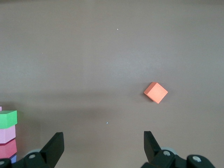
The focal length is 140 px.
Width across the orange cube located at (155, 92), please. (Unit: cm) No need to be exact. Say it as you would aloud. Eight centimetres.
Looking at this photo, what's the depth of the orange cube located at (155, 92), in cm? No need to be exact. Say it as you would aloud. Fifty-three centimetres.
